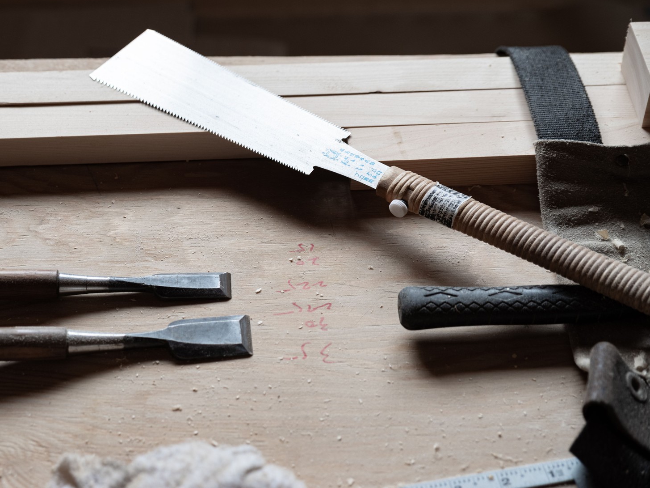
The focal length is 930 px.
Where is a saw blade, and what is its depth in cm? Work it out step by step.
Location: (232, 107)
Opposite edges: (115, 55), (381, 174)
Apparent size = √((381 − 115)² + (174 − 55)²) = 291 px
Physical size ≈ 24.3 cm
Depth = focal length × physical size ÷ apparent size = 930 × 24.3 ÷ 291 = 77.7 cm
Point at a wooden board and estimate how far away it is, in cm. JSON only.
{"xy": [294, 78], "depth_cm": 80.7}
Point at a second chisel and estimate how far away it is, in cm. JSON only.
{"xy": [71, 286], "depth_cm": 70.1}
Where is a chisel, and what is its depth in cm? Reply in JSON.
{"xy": [82, 343], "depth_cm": 66.8}
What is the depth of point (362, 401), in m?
0.663
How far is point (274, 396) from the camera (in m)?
0.664
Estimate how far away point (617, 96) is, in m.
0.784
